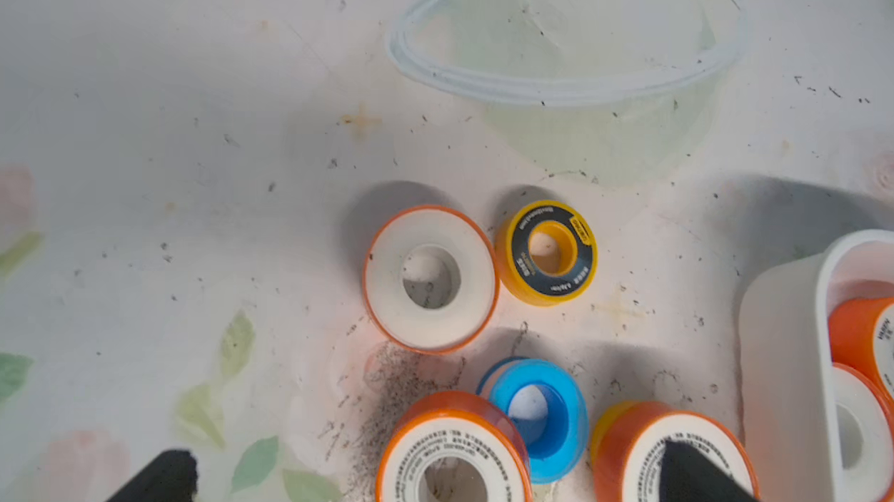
Q1. Leave the leftmost of the two items and take the other. Which one gets taken, the orange spool at (893, 336) or the orange-and-white spool at (455, 497)?
A. the orange-and-white spool
B. the orange spool
A1. B.

Q2. If this photo were flipped vertically, which side of the blue spool at (555, 434) would the orange spool at (893, 336) appear on, left or right?
A. right
B. left
A2. A.

Q3. Swiping the blue spool at (555, 434) away from the gripper: right or left, from the camera's view?
A. right
B. left
A3. A.

